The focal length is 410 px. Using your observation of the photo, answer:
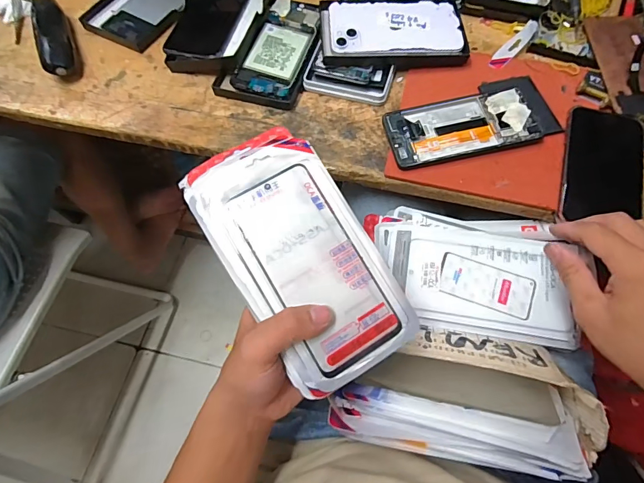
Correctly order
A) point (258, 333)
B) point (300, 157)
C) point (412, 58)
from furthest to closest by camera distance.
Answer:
point (412, 58)
point (300, 157)
point (258, 333)

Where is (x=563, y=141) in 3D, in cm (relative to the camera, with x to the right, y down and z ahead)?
(25.6, -10.6, 41.6)

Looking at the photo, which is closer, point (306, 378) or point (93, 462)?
point (306, 378)

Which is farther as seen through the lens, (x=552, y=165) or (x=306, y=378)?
(x=552, y=165)

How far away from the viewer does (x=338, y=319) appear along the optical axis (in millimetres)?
315

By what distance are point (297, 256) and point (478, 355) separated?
178 mm

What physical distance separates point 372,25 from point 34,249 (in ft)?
2.04

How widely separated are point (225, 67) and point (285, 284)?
296mm

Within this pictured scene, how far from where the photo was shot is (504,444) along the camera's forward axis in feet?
1.08

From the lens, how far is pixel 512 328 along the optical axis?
1.305ft

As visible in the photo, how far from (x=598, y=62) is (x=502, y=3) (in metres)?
0.13

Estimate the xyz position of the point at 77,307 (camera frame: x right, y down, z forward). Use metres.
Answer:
(-0.589, 0.154, 1.033)

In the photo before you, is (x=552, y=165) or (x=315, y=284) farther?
(x=552, y=165)

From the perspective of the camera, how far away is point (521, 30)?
0.48 m

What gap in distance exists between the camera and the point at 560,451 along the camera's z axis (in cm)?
32.0

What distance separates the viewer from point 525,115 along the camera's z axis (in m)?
0.42

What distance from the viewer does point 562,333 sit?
15.23 inches

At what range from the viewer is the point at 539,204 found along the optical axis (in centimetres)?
39.3

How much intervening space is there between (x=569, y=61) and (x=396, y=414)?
1.446 ft

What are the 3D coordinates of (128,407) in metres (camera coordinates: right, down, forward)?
(-0.444, 0.378, 1.007)

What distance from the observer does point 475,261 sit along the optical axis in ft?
1.36

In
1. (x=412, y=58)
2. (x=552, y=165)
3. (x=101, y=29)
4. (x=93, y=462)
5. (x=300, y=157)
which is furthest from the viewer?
(x=93, y=462)

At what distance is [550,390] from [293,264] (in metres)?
0.26
